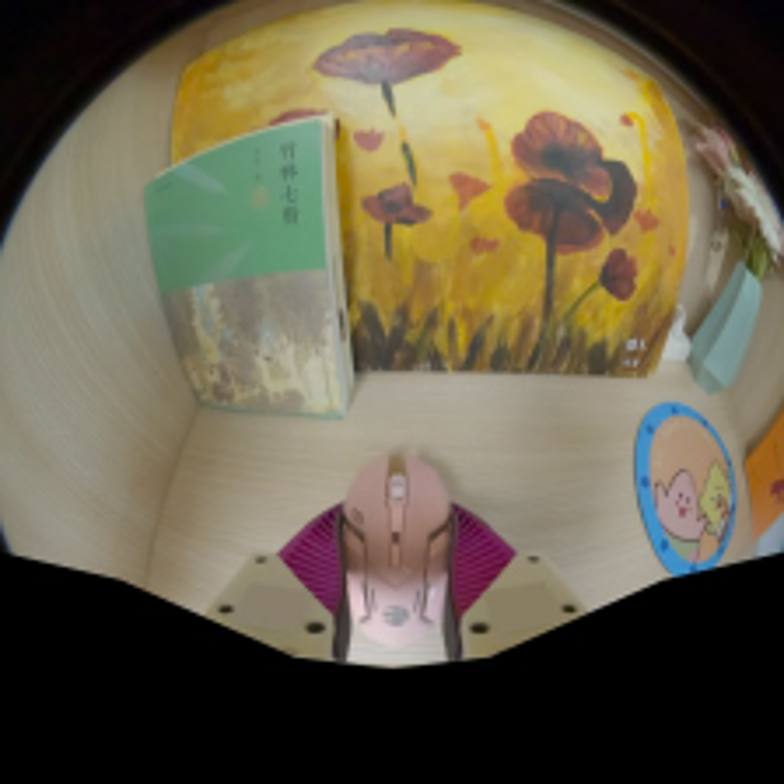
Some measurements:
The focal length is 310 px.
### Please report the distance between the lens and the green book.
The camera is 17.8cm from the green book.

